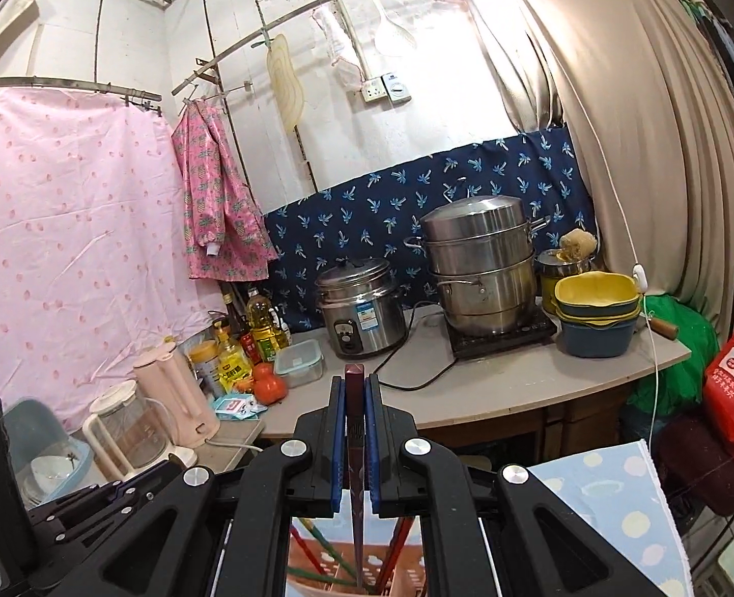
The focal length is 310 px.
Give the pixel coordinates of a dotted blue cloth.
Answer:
[624, 507]

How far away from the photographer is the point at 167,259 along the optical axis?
0.96 metres

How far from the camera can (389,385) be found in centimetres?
73.7

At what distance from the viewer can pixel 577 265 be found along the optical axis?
741mm

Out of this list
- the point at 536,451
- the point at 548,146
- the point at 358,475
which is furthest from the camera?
the point at 548,146

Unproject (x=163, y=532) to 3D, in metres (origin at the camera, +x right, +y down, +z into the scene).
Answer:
(-0.043, 0.050, 0.043)

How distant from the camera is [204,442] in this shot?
2.082 feet

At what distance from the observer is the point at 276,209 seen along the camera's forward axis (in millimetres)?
1228

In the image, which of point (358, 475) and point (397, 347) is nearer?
point (358, 475)

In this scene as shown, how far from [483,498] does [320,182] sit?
1.23 meters

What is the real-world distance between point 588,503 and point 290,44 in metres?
1.67

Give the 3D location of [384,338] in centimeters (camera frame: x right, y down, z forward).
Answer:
(5.1, 11.7, 91.3)

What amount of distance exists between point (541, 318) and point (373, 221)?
0.63m

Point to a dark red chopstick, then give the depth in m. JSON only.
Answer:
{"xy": [356, 451], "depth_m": 0.110}

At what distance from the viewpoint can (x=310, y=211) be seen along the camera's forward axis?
3.606 feet

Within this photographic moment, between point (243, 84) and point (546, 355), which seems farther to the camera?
point (243, 84)

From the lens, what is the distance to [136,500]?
115 mm

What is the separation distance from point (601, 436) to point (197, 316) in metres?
1.40

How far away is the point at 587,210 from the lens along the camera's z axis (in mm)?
803
